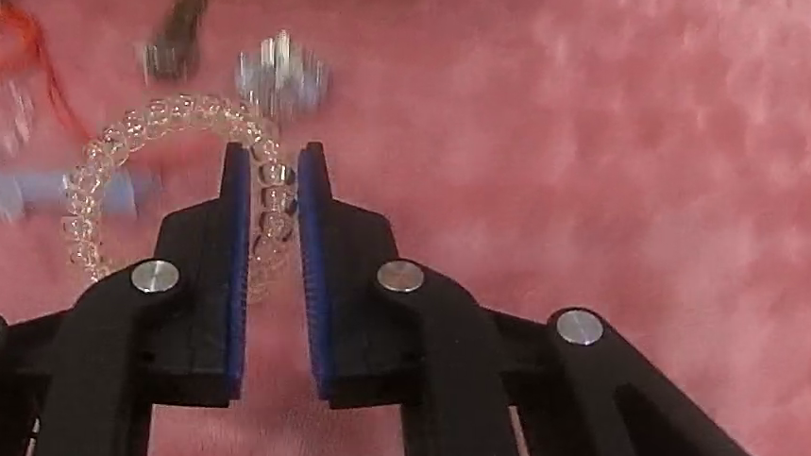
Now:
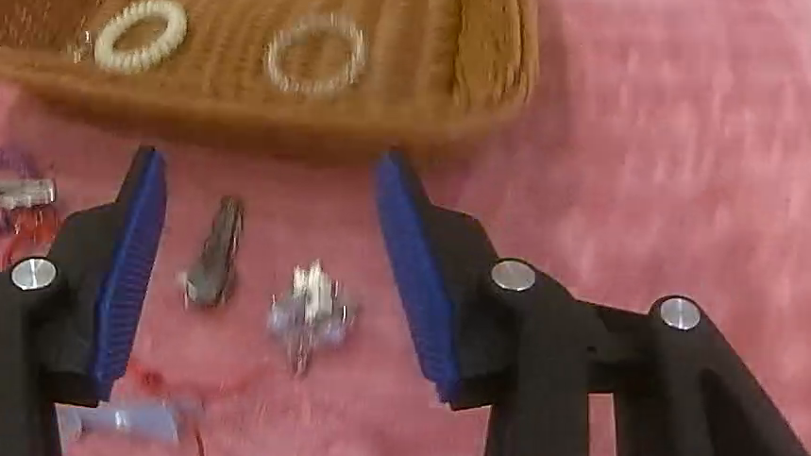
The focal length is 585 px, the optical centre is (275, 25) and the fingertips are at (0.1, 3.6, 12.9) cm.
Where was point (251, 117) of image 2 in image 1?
out of view
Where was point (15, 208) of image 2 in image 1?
out of view
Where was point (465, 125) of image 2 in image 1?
out of view
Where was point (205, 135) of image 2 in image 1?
out of view
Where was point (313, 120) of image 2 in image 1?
out of view
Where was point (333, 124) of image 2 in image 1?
out of view
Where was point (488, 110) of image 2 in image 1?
out of view
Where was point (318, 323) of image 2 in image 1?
[289, 86]
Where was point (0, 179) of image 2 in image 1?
out of view
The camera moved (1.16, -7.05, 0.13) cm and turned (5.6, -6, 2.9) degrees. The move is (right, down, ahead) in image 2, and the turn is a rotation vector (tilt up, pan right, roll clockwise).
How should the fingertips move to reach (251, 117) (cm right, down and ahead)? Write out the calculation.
In image 1: out of view, so can't triangulate
Depth by eye ≈ 21.4 cm
Right of the camera = (x − centre x) × depth / focal length = (251 − 275) × 21.4 / 585 = -0.9 cm
Down from the camera = (y − centre y) × depth / focal length = (117 − 25) × 21.4 / 585 = 3.4 cm
From the fingertips = (right, down, depth) − fingertips = (-0.9, 3.4, 21.4) − (0.1, 3.6, 12.9) = (-1.0, -0.2, 8.5) cm
If I closed now, would that point be between the fingertips? no
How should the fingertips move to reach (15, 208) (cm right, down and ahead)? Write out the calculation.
In image 1: out of view, so can't triangulate
Depth by eye ≈ 25.4 cm
Right of the camera ≈ -12.6 cm
Down from the camera ≈ 8.9 cm
From the fingertips = (right, down, depth) − fingertips = (-12.6, 8.9, 25.4) − (0.1, 3.6, 12.9) = (-12.7, 5.3, 12.5) cm
If I closed now, would that point be between the fingertips? no
